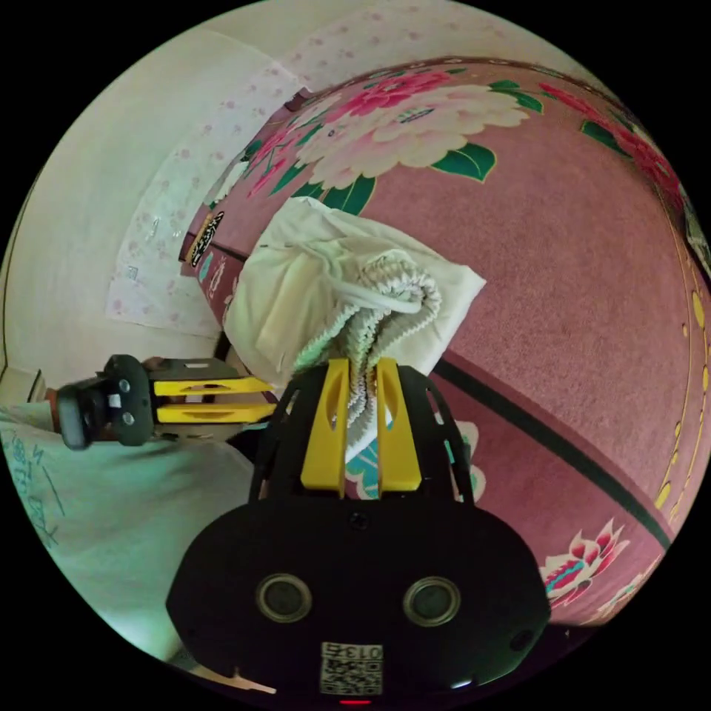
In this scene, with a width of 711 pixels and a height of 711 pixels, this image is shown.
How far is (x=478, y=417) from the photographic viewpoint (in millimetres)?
206

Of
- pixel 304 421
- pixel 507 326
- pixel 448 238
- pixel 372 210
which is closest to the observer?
pixel 304 421

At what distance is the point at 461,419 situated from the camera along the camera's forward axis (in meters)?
0.215

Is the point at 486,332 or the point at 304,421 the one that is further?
the point at 486,332

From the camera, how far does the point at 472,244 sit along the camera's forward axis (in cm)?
22.6

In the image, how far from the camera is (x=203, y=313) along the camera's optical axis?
1.961 meters

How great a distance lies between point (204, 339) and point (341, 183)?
2514 millimetres

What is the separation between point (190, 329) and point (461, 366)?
106.86 inches

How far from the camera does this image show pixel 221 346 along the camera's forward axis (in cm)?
224.1

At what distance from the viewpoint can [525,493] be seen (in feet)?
0.527

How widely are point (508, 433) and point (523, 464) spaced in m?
0.043

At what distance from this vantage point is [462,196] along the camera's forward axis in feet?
0.776

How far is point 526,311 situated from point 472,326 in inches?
2.76

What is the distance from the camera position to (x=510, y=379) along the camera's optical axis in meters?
0.191

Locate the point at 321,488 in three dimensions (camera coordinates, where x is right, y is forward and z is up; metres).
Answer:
(-0.012, 0.060, -0.041)

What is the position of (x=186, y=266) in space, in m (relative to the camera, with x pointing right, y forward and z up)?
(-1.796, 1.587, 0.995)

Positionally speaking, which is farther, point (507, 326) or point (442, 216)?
point (442, 216)

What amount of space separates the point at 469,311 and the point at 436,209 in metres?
0.181

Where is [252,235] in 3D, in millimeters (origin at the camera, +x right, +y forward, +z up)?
(-367, 590, 440)

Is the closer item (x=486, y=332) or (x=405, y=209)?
(x=486, y=332)

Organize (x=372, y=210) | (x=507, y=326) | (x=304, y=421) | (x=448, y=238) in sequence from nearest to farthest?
(x=304, y=421)
(x=507, y=326)
(x=448, y=238)
(x=372, y=210)

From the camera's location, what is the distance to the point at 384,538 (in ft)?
0.136

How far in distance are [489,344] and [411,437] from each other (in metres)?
0.191
